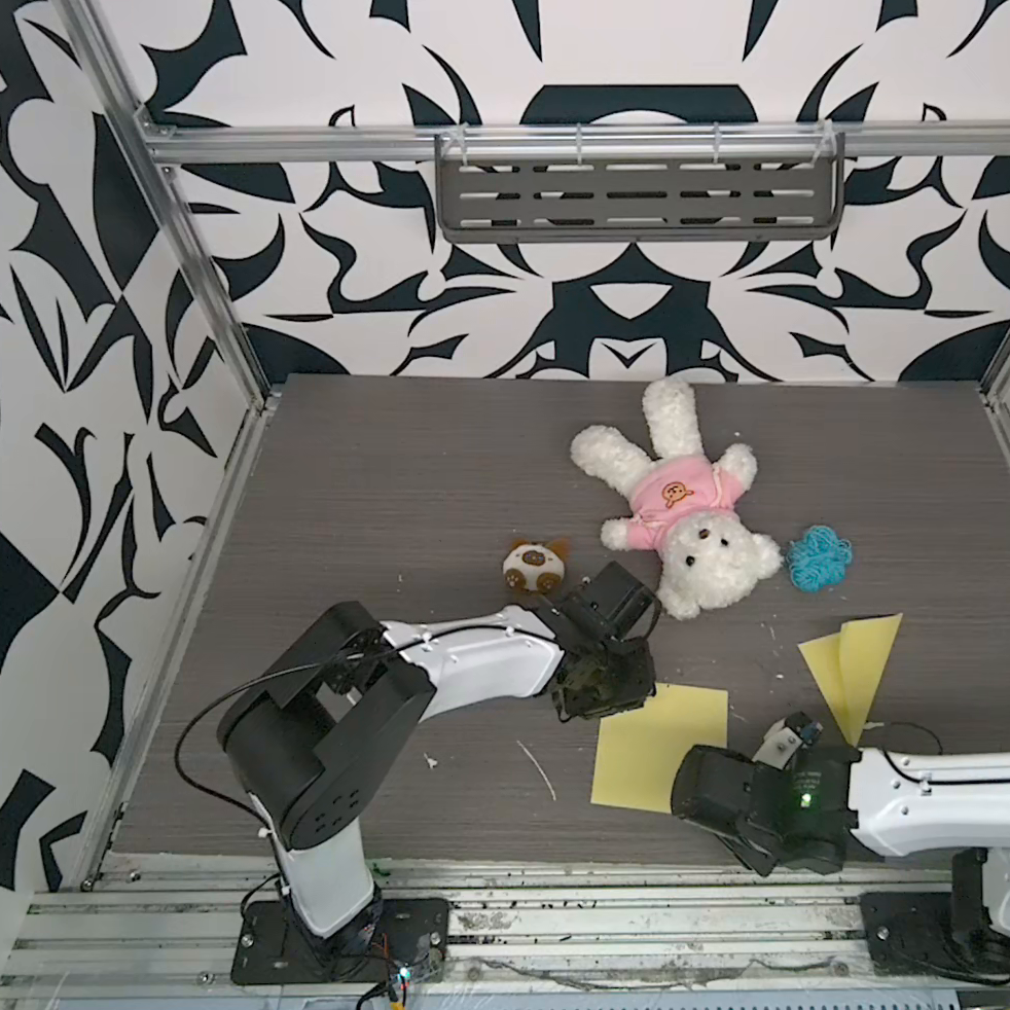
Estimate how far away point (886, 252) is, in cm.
109.6
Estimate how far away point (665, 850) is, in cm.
80.9
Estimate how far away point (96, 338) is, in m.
0.882
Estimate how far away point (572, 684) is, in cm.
69.8
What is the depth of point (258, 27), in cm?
85.3
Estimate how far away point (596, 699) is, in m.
0.800
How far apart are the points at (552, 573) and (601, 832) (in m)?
0.304
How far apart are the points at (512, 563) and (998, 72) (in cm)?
82.0
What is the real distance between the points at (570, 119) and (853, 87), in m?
0.335
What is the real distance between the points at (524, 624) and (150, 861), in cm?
52.4
